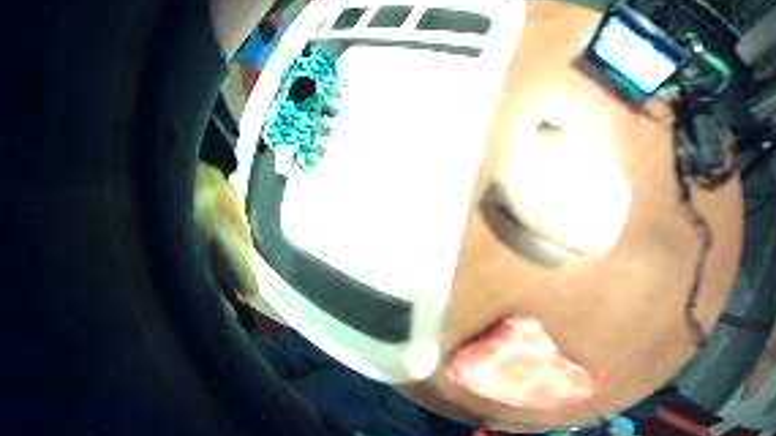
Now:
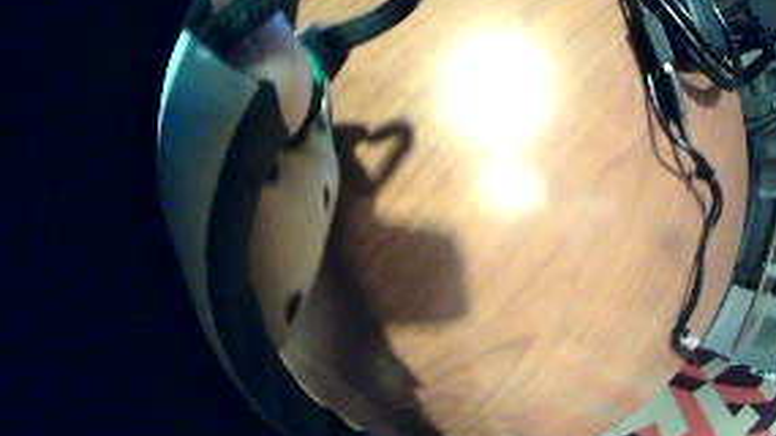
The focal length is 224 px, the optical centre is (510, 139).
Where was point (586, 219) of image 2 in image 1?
[652, 231]
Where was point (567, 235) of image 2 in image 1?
[646, 235]
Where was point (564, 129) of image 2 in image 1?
[648, 202]
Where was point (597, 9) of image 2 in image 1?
[662, 155]
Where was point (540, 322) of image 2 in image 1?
[635, 268]
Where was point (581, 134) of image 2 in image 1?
[652, 204]
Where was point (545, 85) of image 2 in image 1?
[644, 188]
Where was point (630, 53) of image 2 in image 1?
[672, 172]
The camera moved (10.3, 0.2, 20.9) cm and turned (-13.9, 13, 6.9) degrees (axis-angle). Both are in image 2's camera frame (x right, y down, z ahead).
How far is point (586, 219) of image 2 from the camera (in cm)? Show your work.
In image 1: (652, 231)
Lens distortion: too large to triangulate
Depth by eye ≈ 9.0 cm
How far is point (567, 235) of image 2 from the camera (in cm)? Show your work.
In image 1: (646, 235)
Lens distortion: too large to triangulate
Depth by eye ≈ 8.7 cm
